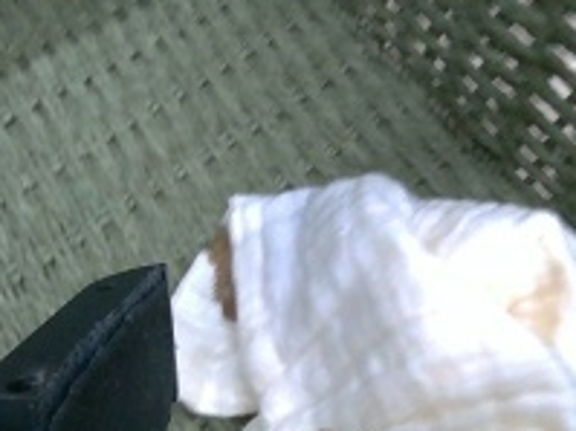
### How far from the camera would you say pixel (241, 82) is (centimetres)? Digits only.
23.9

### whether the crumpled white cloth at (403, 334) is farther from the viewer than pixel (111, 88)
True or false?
False.

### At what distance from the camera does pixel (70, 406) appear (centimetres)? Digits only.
6.9

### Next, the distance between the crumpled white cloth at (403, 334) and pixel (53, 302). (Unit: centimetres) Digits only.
12.0

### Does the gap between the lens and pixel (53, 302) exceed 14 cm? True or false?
True.

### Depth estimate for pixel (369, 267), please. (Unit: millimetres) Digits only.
155

